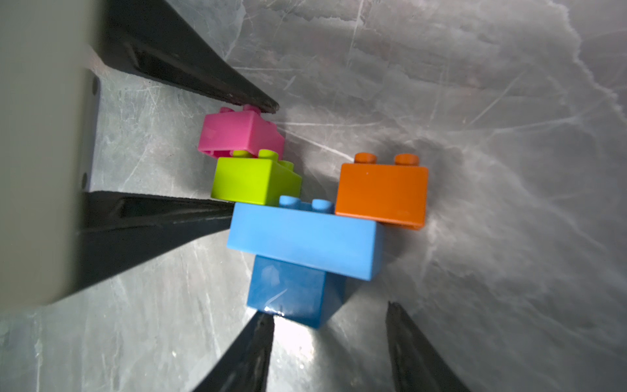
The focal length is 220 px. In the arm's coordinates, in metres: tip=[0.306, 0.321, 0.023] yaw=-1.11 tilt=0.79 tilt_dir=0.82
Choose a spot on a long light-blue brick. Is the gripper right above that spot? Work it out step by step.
Long light-blue brick: pixel (305, 245)
Where the gripper would land: (325, 315)
Gap right in the image ≈ 0.000 m
Gap up in the image ≈ 0.028 m
Image right, in the arm's axes = (cos(yaw), sin(yaw)) = (cos(-1.11), sin(-1.11)) = (0.445, -0.896)
Image up, in the arm's axes = (-sin(yaw), cos(yaw)) = (0.896, 0.445)
Move = gap right · image right + gap up · image up = 0.000 · (0.445, -0.896) + 0.028 · (0.896, 0.445) = (0.025, 0.012) m
Target = tip + move = (0.306, 0.321) + (0.025, 0.012) = (0.331, 0.333) m
Length of the move = √(0.025² + 0.012²) = 0.028 m
Lined up (within 0.02 m)? 0.028 ≥ 0.02, so no
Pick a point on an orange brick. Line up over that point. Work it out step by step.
Orange brick: pixel (381, 189)
Where the gripper would land: (325, 315)
Gap right in the image ≈ 0.028 m
Gap up in the image ≈ 0.045 m
Image right, in the arm's axes = (cos(yaw), sin(yaw)) = (cos(-1.11), sin(-1.11)) = (0.445, -0.896)
Image up, in the arm's axes = (-sin(yaw), cos(yaw)) = (0.896, 0.445)
Move = gap right · image right + gap up · image up = 0.028 · (0.445, -0.896) + 0.045 · (0.896, 0.445) = (0.053, -0.005) m
Target = tip + move = (0.306, 0.321) + (0.053, -0.005) = (0.359, 0.316) m
Length of the move = √(0.053² + (-0.005)²) = 0.053 m
Lined up to begin with (within 0.02 m)? 0.053 ≥ 0.02, so no
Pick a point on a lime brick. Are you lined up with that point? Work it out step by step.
Lime brick: pixel (254, 180)
Where the gripper would land: (325, 315)
Gap right in the image ≈ -0.024 m
Gap up in the image ≈ 0.053 m
Image right, in the arm's axes = (cos(yaw), sin(yaw)) = (cos(-1.11), sin(-1.11)) = (0.445, -0.896)
Image up, in the arm's axes = (-sin(yaw), cos(yaw)) = (0.896, 0.445)
Move = gap right · image right + gap up · image up = -0.024 · (0.445, -0.896) + 0.053 · (0.896, 0.445) = (0.037, 0.045) m
Target = tip + move = (0.306, 0.321) + (0.037, 0.045) = (0.343, 0.366) m
Length of the move = √(0.037² + 0.045²) = 0.058 m
Lined up (within 0.02 m)? 0.058 ≥ 0.02, so no
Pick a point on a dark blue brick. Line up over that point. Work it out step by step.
Dark blue brick: pixel (288, 292)
Where the gripper would land: (325, 315)
Gap right in the image ≈ -0.006 m
Gap up in the image ≈ 0.012 m
Image right, in the arm's axes = (cos(yaw), sin(yaw)) = (cos(-1.11), sin(-1.11)) = (0.445, -0.896)
Image up, in the arm's axes = (-sin(yaw), cos(yaw)) = (0.896, 0.445)
Move = gap right · image right + gap up · image up = -0.006 · (0.445, -0.896) + 0.012 · (0.896, 0.445) = (0.008, 0.011) m
Target = tip + move = (0.306, 0.321) + (0.008, 0.011) = (0.314, 0.332) m
Length of the move = √(0.008² + 0.011²) = 0.014 m
Lined up to begin with (within 0.02 m)? 0.014 < 0.02, so yes
